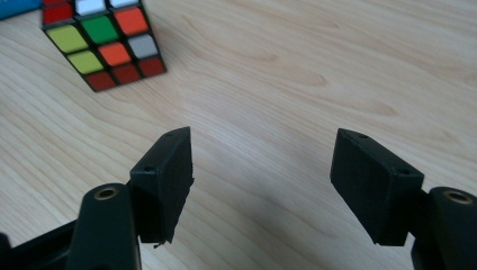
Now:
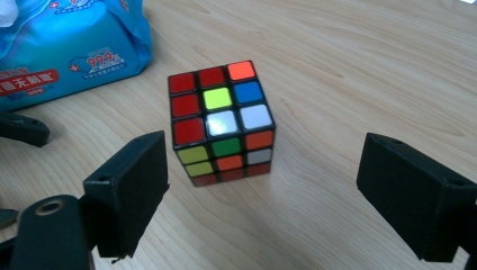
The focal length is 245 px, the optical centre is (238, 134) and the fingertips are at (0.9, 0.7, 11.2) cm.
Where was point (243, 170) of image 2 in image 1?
[136, 67]
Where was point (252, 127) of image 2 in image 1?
[117, 3]
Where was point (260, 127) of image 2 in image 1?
[125, 3]
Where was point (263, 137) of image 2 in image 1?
[134, 17]
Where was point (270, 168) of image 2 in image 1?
[165, 66]
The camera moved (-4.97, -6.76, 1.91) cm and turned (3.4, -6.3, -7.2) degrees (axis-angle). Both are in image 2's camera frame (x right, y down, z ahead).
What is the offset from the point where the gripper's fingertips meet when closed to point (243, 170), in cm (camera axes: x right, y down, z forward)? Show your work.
In image 1: (136, 67)
Lens distortion: small
With the camera's turn undone = (136, 67) rotated by (-3.4, 6.3, 7.2) degrees = (175, 75)
Disparity in y = 75 - 170 = -95 px
Pixels from centre = 75 - 134 = -59 px
Depth = (focal length × move down - pixels from centre × move ahead) / disparity = (245 × (-6.76) - (-59) × 1.91) / (-95) = (-1656.2 - (-112.69)) / (-95) = -1543.51 / (-95) = 16.2 cm
Right of the camera = (x - centre x) × depth / focal length = (243 - 238) × 16.2 / 245 = 0.3 cm
Down from the camera = (y - centre y) × depth / focal length = (170 - 134) × 16.2 / 245 = 2.4 cm
From the fingertips = (right, down, depth) - fingertips = (0.3, 2.4, 16.2) - (0.9, 0.7, 11.2) = (-0.6, 1.7, 5.0) cm
Would closing now pinch that exact spot? no
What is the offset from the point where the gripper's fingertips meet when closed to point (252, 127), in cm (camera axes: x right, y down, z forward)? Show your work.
In image 1: (117, 3)
Lens distortion: small
With the camera's turn undone = (117, 3) rotated by (-3.4, 6.3, 7.2) degrees = (167, 15)
Disparity in y = 15 - 127 = -112 px
Pixels from centre = 15 - 134 = -119 px
Depth = (focal length × move down - pixels from centre × move ahead) / disparity = (245 × (-6.76) - (-119) × 1.91) / (-112) = (-1656.2 - (-227.29)) / (-112) = -1428.91 / (-112) = 12.8 cm
Right of the camera = (x - centre x) × depth / focal length = (252 - 238) × 12.8 / 245 = 0.7 cm
Down from the camera = (y - centre y) × depth / focal length = (127 - 134) × 12.8 / 245 = -0.4 cm
From the fingertips = (right, down, depth) - fingertips = (0.7, -0.4, 12.8) - (0.9, 0.7, 11.2) = (-0.2, -1.1, 1.6) cm
Would closing now pinch that exact spot? no
